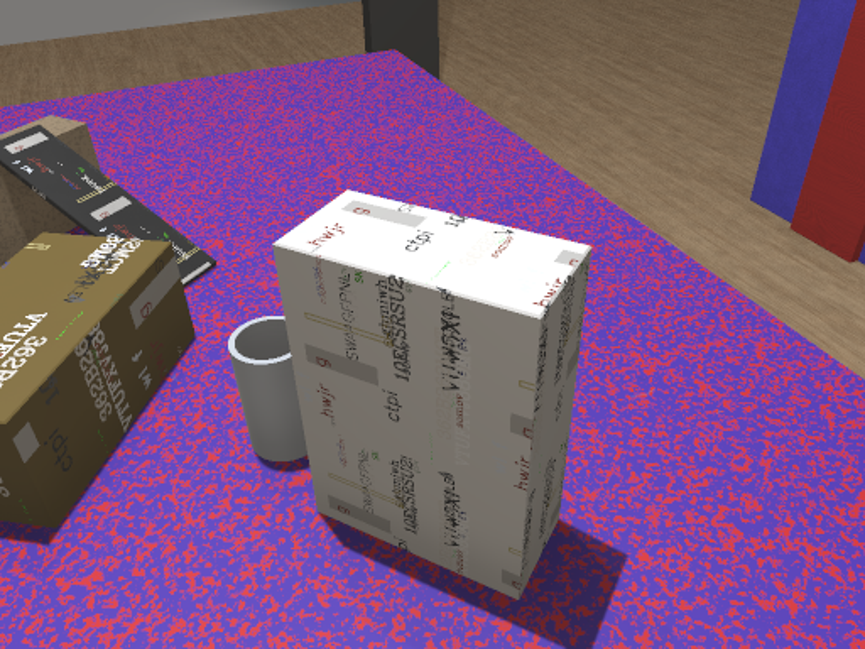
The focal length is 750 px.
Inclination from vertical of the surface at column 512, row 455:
0 degrees
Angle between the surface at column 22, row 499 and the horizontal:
90 degrees
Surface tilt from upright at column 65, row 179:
63 degrees
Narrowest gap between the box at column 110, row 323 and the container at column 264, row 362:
0.068 metres
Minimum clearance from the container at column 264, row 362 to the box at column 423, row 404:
0.026 metres
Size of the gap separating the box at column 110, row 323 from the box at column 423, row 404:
0.119 metres
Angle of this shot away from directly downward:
54 degrees
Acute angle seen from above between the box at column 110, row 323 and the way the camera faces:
11 degrees
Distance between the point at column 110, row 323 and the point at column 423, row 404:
0.194 metres
